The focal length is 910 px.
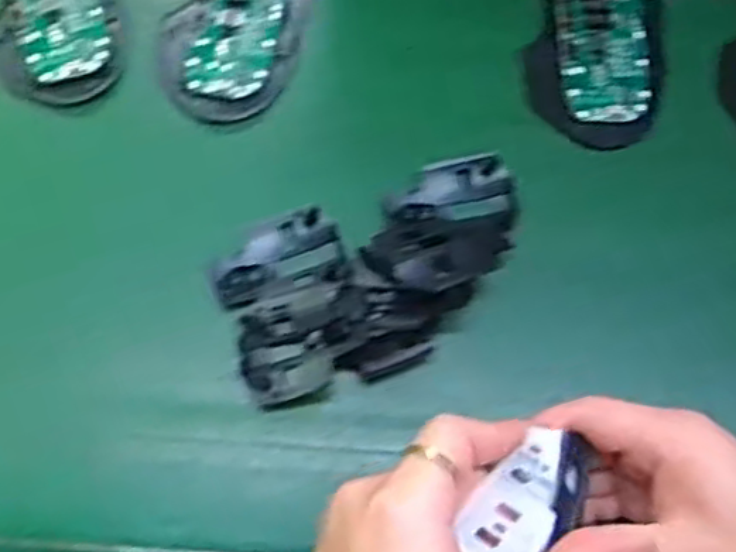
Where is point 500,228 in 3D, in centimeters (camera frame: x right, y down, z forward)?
(6.6, -2.3, 46.0)

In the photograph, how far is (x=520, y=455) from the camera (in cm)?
36.4

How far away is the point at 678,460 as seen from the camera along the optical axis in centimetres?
35.5

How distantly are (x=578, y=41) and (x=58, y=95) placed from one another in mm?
281

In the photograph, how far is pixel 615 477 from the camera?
0.40m

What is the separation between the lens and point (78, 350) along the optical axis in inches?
20.46

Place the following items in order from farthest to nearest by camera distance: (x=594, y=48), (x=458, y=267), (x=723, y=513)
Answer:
1. (x=594, y=48)
2. (x=458, y=267)
3. (x=723, y=513)

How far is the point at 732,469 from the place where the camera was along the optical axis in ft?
1.16

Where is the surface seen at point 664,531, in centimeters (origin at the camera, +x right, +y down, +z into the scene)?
(11.5, 10.0, 35.2)

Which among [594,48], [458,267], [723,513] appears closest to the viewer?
[723,513]

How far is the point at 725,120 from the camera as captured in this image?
50.7cm

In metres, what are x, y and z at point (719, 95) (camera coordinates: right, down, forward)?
(0.191, -0.097, 0.511)

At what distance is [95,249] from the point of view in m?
0.52

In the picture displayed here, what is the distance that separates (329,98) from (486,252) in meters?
0.24

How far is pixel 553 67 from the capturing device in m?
0.49

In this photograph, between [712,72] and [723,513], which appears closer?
[723,513]

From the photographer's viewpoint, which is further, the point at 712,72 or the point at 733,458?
the point at 712,72

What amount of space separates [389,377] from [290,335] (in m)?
0.05

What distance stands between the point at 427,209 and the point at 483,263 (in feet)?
0.16

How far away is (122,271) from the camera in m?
0.53

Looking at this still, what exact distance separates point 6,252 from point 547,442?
32.7 centimetres

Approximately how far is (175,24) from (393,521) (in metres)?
0.32

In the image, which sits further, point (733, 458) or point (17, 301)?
point (17, 301)
